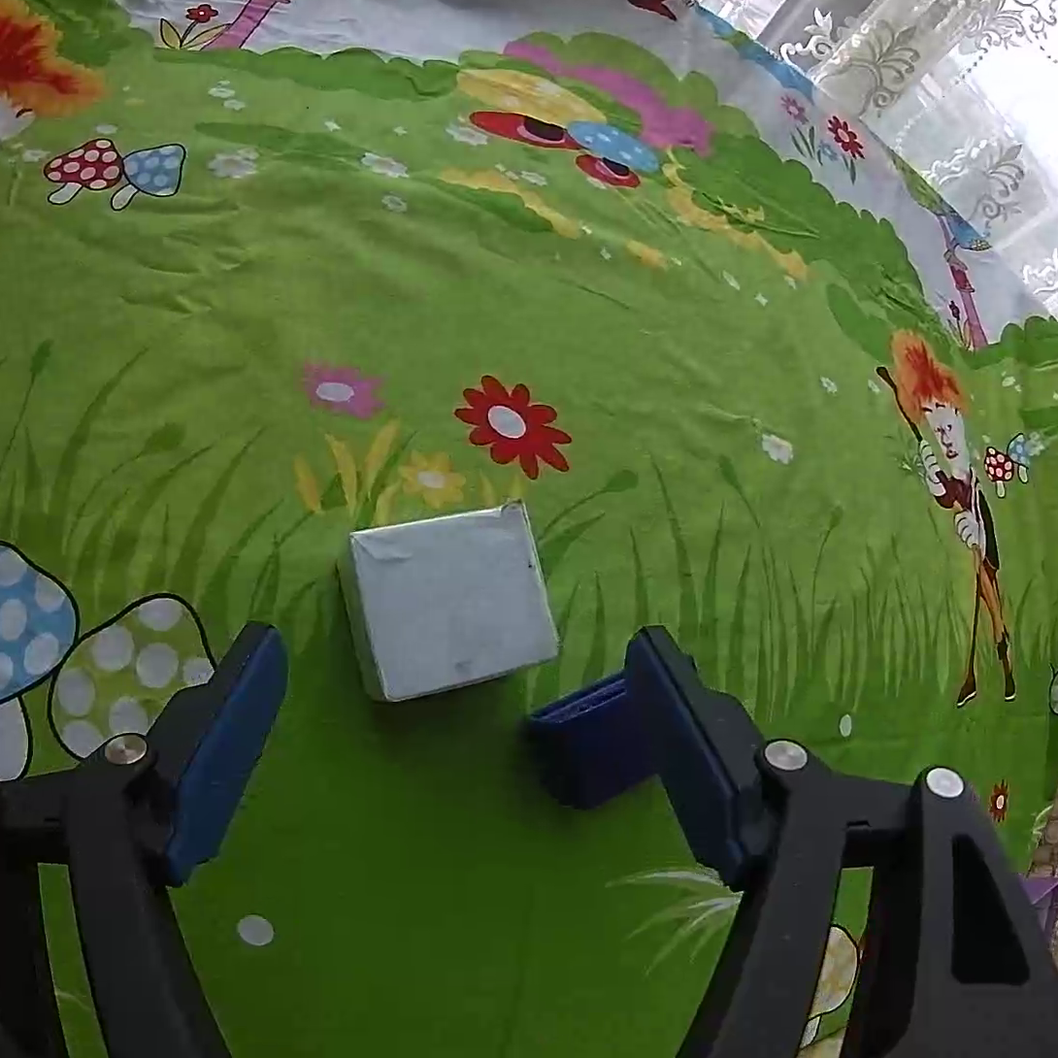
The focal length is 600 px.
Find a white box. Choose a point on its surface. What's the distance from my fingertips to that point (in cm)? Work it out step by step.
Where the fingertips would meet: at (452, 628), depth ≈ 13.1 cm
White box: at (445, 600), depth ≈ 13.6 cm
Ahead = object depth − fingertip depth = 13.6 − 13.1 = 0.5 cm
Right of the fingertips ≈ -0.2 cm
Down from the fingertips ≈ -0.5 cm
Total distance = √(ahead² + right² + down²) = √(0.5² + (-0.2)² + (-0.5)²) = 0.7 cm
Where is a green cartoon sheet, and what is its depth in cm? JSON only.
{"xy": [250, 214], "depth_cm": 20.1}
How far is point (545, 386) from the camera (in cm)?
21.0
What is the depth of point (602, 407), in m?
0.214
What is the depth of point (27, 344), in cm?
15.8
